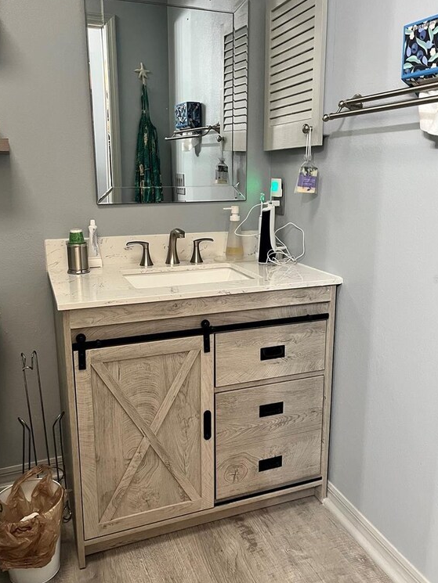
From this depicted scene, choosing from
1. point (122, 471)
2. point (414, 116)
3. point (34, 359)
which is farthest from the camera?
point (34, 359)

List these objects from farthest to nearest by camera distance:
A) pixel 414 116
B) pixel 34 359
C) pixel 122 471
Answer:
pixel 34 359 → pixel 122 471 → pixel 414 116

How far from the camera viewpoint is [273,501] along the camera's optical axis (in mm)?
2037

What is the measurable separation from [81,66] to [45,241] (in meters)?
0.68

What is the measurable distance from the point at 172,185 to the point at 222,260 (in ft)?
1.29

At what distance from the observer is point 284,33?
6.58 ft

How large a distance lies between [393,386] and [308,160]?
87 centimetres

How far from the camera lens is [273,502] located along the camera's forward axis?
2041 millimetres

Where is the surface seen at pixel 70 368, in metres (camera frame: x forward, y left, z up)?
(1.59, 0.46, -0.24)

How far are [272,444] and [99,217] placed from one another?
1.11 m

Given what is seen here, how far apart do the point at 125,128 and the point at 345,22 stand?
895 millimetres

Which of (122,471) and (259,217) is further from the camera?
(259,217)

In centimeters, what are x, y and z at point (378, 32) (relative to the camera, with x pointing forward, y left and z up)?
(157, -49, 80)

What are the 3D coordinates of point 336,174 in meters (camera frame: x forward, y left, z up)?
(1.84, -0.42, 0.42)

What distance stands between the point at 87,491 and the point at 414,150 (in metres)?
1.46

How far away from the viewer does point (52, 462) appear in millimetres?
2221

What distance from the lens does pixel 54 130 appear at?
6.37 feet

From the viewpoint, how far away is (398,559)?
1.68m

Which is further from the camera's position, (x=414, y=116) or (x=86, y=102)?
(x=86, y=102)

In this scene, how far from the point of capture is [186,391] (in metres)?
1.75

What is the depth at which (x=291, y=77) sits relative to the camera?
197 centimetres

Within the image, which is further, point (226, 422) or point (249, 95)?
point (249, 95)

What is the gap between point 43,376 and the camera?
212 centimetres
